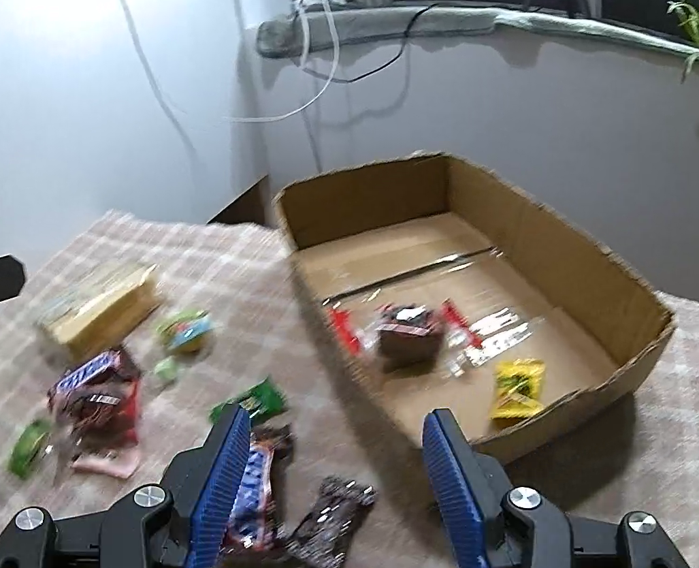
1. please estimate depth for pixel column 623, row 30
Around 43.4 cm
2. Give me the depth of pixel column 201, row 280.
Around 34.7 cm
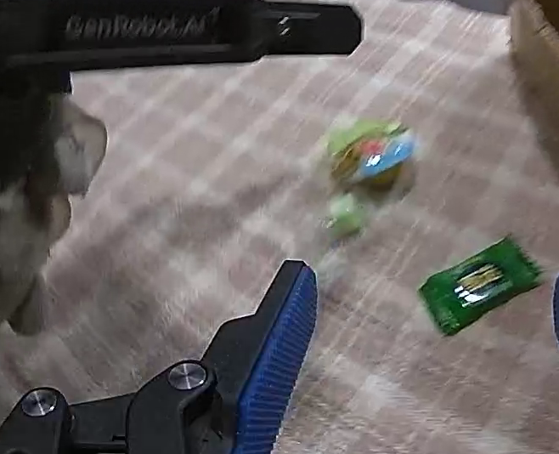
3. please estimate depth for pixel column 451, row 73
Around 28.2 cm
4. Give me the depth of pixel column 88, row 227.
Around 29.4 cm
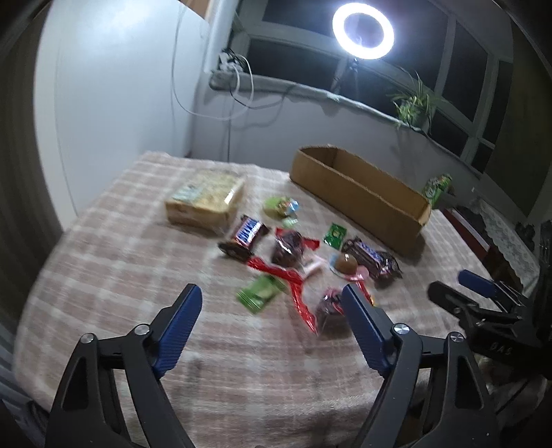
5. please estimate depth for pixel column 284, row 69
Around 115.2 cm
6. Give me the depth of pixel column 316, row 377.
Around 13.7 cm
